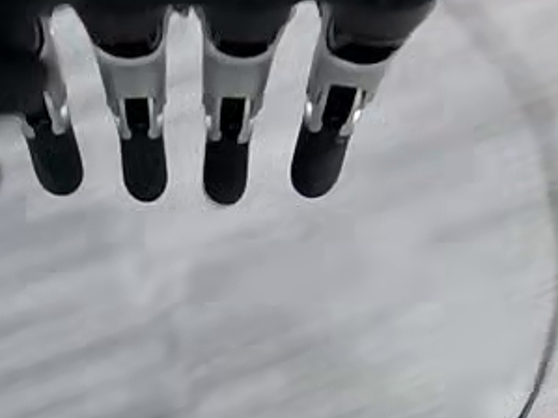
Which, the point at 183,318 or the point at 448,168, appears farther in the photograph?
the point at 448,168

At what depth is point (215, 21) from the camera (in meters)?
0.13

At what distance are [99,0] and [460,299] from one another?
62.5cm

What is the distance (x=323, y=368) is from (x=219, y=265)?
14.8cm

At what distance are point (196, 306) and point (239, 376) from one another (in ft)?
0.27

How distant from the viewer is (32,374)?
51.4cm

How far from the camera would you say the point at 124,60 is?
139 mm

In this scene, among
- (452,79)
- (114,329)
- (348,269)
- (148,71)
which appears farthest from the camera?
(452,79)

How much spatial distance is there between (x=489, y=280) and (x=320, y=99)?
0.57 m

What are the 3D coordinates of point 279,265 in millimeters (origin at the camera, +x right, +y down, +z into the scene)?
(0, 60, 626)

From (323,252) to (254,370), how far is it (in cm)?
15.0

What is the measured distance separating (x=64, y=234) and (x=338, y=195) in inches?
11.84

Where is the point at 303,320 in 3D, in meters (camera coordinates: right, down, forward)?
(0.025, 0.114, 0.607)

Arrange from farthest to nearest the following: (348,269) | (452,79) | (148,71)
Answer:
(452,79) > (348,269) > (148,71)

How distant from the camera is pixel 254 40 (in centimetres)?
14.4

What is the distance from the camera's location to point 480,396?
0.62 metres

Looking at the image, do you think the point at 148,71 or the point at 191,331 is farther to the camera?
the point at 191,331

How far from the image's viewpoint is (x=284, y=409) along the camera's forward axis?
56.2 centimetres

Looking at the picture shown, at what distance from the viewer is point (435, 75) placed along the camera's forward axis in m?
0.78

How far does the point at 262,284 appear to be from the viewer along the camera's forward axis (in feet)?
2.01

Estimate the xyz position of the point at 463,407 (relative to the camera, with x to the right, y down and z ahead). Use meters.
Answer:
(0.184, 0.200, 0.608)

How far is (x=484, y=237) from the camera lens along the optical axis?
0.70m

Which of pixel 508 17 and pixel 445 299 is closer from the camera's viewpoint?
pixel 445 299
